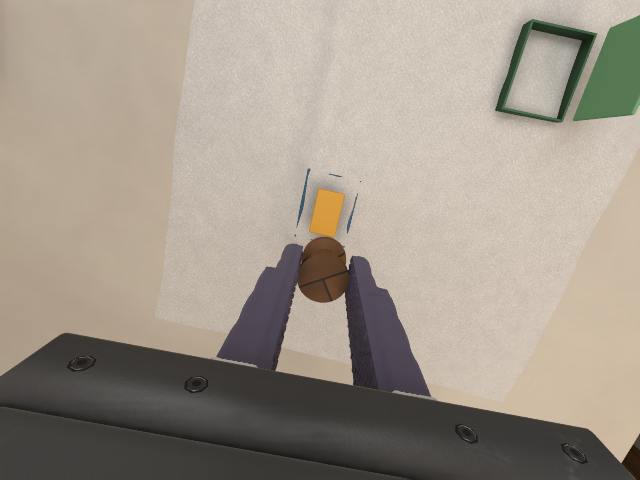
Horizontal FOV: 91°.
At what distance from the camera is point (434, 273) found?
48.7 centimetres

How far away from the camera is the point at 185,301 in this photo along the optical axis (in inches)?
20.28

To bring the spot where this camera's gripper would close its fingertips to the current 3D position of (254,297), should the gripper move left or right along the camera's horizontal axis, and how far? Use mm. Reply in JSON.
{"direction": "left", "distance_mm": 29}

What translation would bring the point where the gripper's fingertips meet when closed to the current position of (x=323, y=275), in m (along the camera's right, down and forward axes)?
(-0.001, 0.004, -0.013)

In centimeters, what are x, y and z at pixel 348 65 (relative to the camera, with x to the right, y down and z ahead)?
(3.6, -22.1, 40.1)

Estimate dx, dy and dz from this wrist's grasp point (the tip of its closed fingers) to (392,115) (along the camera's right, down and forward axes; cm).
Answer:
(9.4, -18.4, 21.6)

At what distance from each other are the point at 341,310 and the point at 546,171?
35.6 cm

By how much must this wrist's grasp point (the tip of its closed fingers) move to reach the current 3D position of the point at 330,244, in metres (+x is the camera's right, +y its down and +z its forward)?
(0.005, -0.015, 0.015)

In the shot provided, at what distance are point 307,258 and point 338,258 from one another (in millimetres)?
19

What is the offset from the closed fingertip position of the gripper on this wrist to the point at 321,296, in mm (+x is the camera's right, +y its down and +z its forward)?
(-2, 18, -9)

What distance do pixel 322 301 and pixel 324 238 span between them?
0.155 ft

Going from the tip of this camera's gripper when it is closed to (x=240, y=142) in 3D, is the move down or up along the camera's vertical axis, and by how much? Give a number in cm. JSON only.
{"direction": "up", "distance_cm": 15.4}

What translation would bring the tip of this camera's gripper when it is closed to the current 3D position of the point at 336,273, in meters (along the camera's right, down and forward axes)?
(0.007, 0.003, -0.014)

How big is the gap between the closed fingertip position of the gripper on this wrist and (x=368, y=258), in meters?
0.28

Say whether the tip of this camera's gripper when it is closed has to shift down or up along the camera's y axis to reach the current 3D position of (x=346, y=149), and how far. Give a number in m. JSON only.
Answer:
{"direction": "up", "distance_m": 0.140}

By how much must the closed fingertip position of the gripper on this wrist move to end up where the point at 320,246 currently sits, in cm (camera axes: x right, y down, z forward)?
(-0.2, -1.3, 1.4)

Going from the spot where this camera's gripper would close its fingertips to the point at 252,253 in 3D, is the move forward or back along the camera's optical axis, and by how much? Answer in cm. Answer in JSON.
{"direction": "forward", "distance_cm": 28.0}

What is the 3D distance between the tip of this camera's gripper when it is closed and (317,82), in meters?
0.30

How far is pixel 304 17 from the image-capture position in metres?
0.40

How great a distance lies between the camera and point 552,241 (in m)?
0.47
